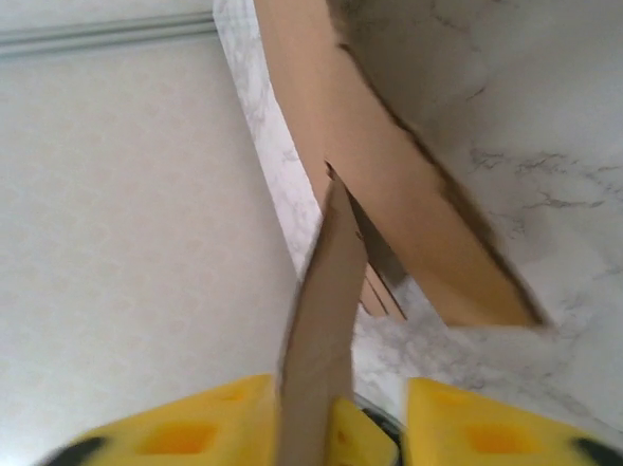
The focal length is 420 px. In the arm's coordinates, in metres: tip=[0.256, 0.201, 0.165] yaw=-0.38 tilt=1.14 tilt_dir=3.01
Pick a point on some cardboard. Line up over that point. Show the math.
Cardboard: pixel (315, 371)
Going straight down, the gripper lands: right of the image
Gap right in the image ≈ -0.041 m
Gap up in the image ≈ -0.052 m
Image right, in the arm's axes = (cos(yaw), sin(yaw)) = (cos(-0.38), sin(-0.38)) = (0.929, -0.371)
Image up, in the arm's axes = (-sin(yaw), cos(yaw)) = (0.371, 0.929)
Move = gap right × image right + gap up × image up = -0.041 × (0.929, -0.371) + (-0.052) × (0.371, 0.929) = (-0.057, -0.033) m
Goal = tip + move = (0.256, 0.201) + (-0.057, -0.033) = (0.199, 0.168) m
Length of the move = √((-0.057)² + (-0.033)²) = 0.066 m
Lined up before moving (within 0.02 m)? 0.066 ≥ 0.02, so no
